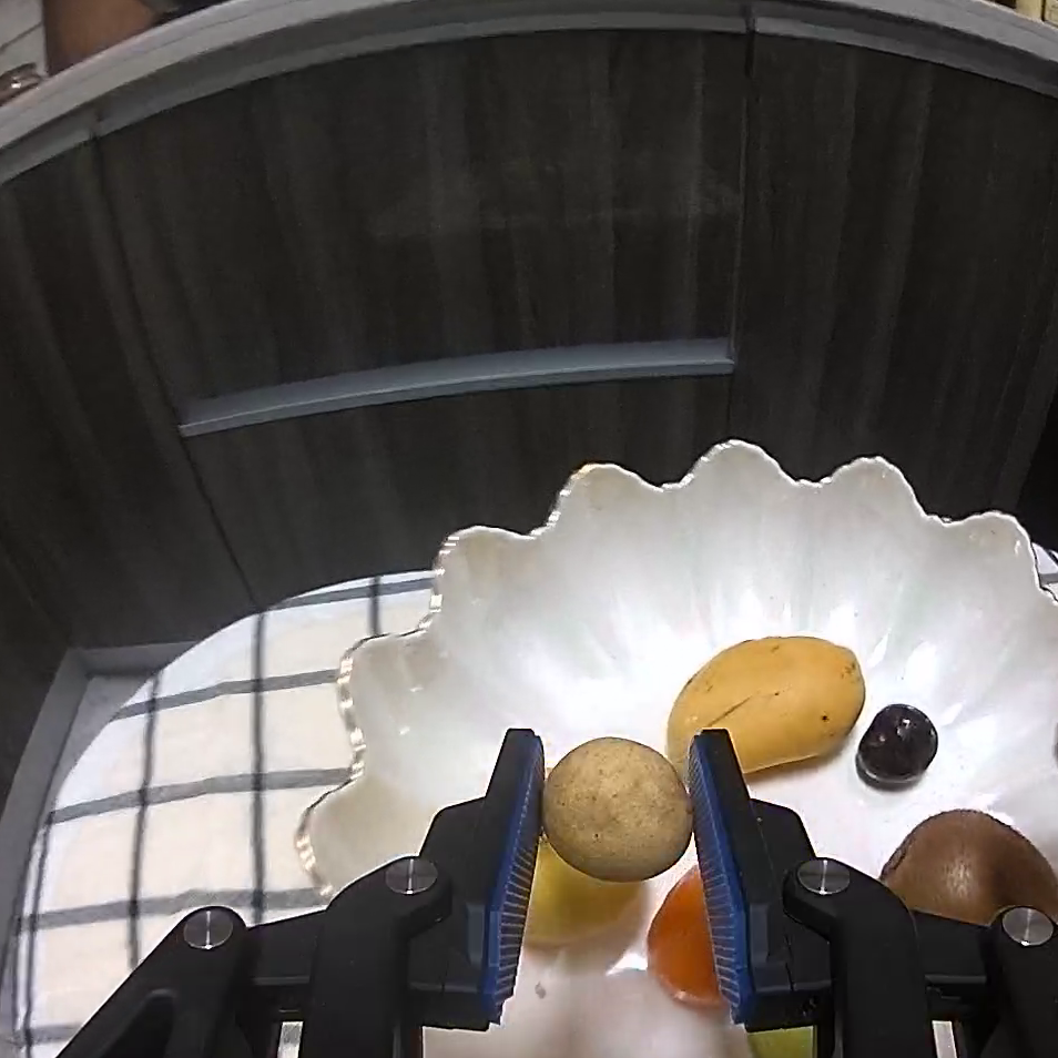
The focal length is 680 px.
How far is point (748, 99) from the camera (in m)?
0.479
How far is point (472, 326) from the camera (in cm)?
60.7
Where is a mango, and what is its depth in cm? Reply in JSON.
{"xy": [766, 701], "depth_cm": 23.0}
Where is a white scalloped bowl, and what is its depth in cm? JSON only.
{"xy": [623, 532], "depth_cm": 28.2}
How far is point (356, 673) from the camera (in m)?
0.207
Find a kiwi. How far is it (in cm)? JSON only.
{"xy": [974, 868], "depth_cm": 16.4}
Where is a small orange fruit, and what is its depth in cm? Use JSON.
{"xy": [685, 944], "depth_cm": 16.7}
